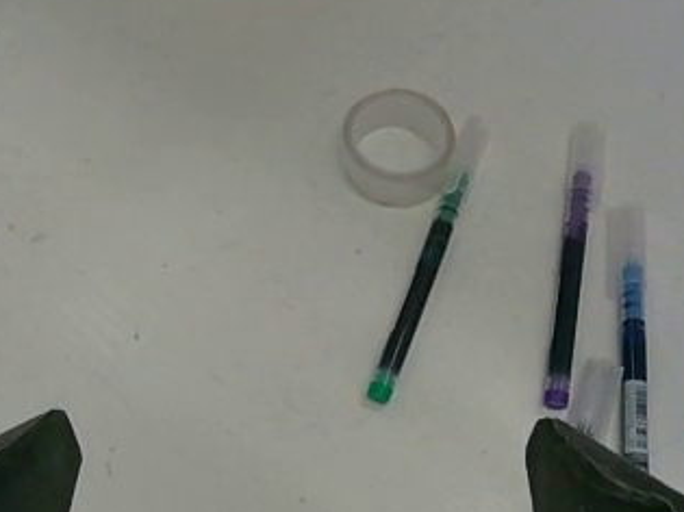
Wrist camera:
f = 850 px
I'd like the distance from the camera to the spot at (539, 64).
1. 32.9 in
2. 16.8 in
2
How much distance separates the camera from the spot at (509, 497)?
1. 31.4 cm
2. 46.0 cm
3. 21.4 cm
1
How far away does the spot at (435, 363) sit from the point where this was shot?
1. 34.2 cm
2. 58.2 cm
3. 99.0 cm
1
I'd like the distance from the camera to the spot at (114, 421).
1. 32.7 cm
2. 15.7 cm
1
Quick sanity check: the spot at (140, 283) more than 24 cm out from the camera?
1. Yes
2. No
1
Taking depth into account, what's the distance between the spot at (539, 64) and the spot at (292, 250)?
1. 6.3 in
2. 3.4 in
1
